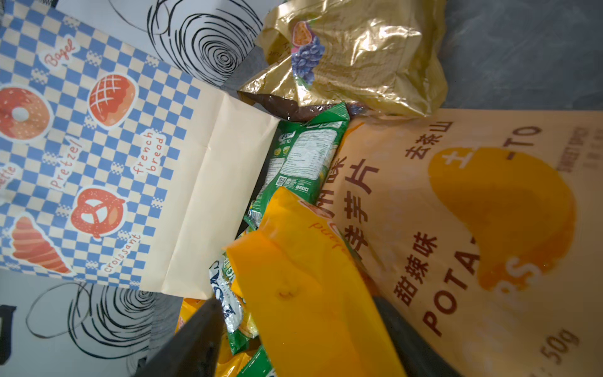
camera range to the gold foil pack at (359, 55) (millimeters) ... 199
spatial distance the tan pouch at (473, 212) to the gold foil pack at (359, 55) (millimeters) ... 157
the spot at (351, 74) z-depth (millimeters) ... 203
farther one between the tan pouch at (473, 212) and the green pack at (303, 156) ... green pack
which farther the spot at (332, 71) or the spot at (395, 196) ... spot at (332, 71)
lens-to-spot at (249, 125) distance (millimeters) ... 271
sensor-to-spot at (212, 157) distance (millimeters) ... 265
